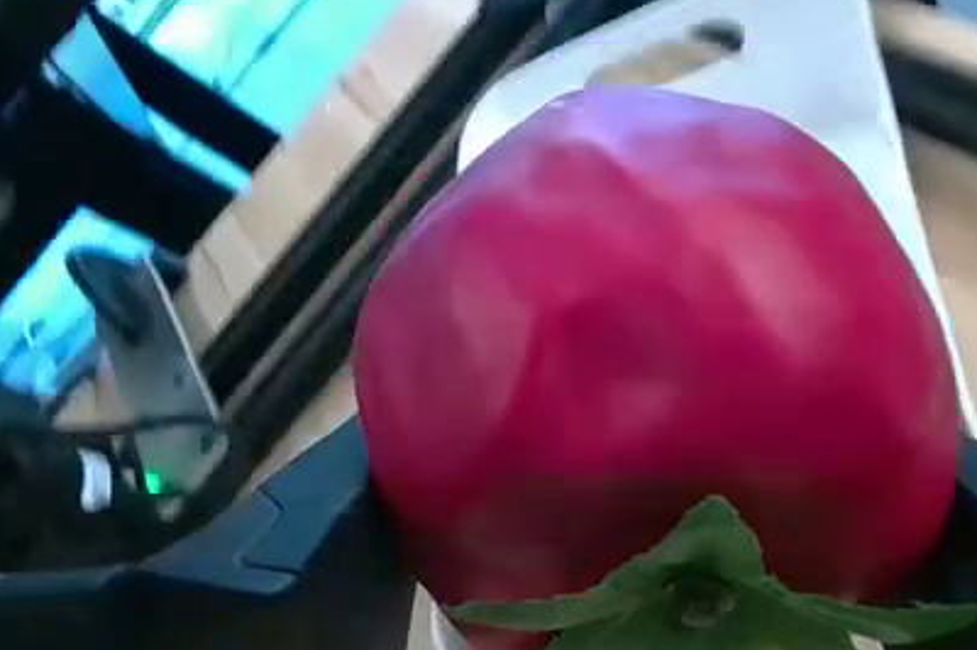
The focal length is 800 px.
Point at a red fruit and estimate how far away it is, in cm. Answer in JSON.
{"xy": [653, 338], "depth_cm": 6.6}
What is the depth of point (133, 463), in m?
0.39
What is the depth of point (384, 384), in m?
0.08
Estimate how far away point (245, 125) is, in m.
1.05
